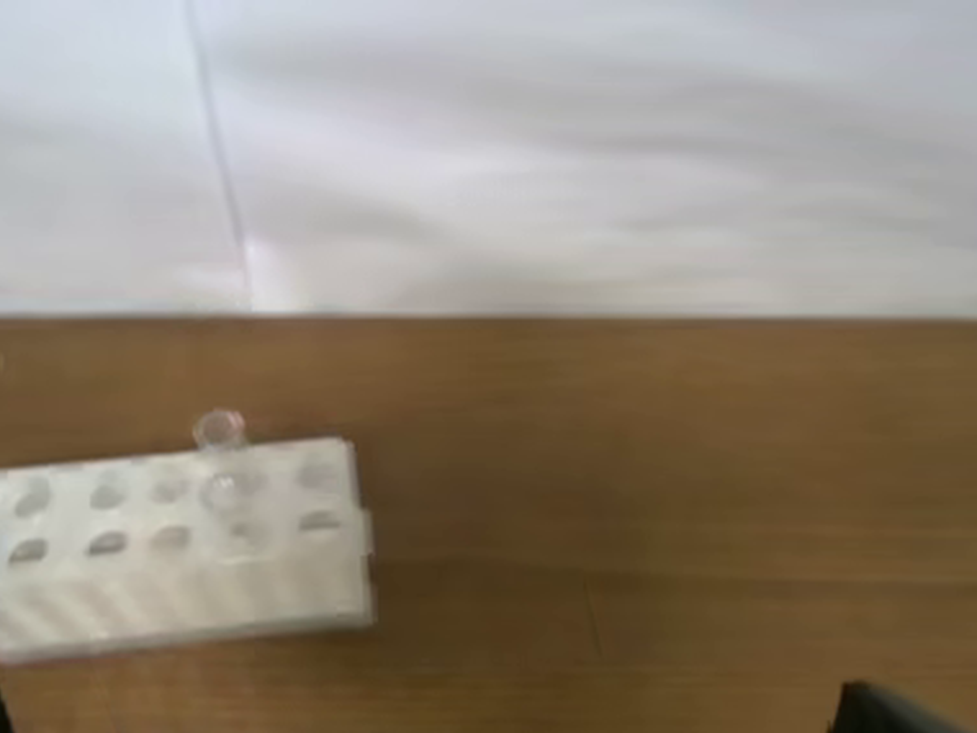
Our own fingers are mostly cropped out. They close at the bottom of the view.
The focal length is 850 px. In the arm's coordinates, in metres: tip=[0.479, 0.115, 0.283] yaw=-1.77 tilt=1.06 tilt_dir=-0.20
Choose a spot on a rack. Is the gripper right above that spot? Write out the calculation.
Rack: pixel (142, 546)
Going straight down, the gripper lands: below the picture
Gap right in the picture ≈ -0.111 m
Gap up in the picture ≈ 0.125 m
Picture right, in the arm's axes = (cos(yaw), sin(yaw)) = (cos(-1.77), sin(-1.77)) = (-0.198, -0.980)
Picture up, in the arm's axes = (-sin(yaw), cos(yaw)) = (0.980, -0.198)
Move = gap right × picture right + gap up × picture up = -0.111 × (-0.198, -0.980) + 0.125 × (0.980, -0.198) = (0.144, 0.084) m
Goal = tip + move = (0.479, 0.115) + (0.144, 0.084) = (0.623, 0.199) m
Distance to move = √(0.144² + 0.084²) = 0.167 m
Lined up (within 0.02 m)? 0.167 ≥ 0.02, so no
